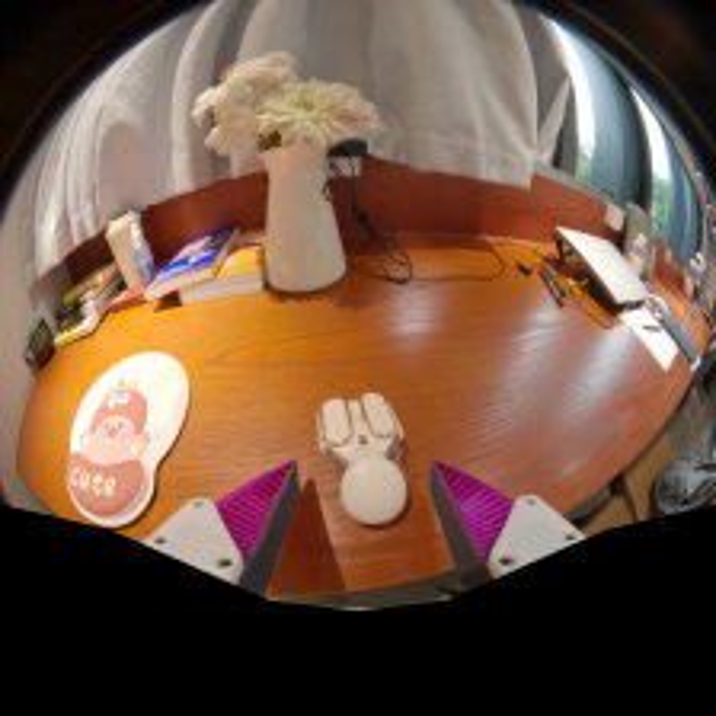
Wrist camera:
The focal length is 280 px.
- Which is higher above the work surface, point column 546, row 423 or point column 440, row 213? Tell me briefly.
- It's point column 440, row 213.
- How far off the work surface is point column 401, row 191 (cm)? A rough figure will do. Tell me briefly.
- It's 10 centimetres up.
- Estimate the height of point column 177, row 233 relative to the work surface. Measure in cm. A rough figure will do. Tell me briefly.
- It's 8 centimetres up.
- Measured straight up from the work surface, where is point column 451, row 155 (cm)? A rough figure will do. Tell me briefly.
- It's 20 centimetres up.
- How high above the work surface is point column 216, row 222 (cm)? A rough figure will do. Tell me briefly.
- Its height is 8 centimetres.
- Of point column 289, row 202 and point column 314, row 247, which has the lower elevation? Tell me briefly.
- It's point column 314, row 247.
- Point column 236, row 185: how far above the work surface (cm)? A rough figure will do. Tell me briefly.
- Its height is 15 centimetres.
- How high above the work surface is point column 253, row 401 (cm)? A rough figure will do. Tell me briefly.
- Its height is 0 centimetres.
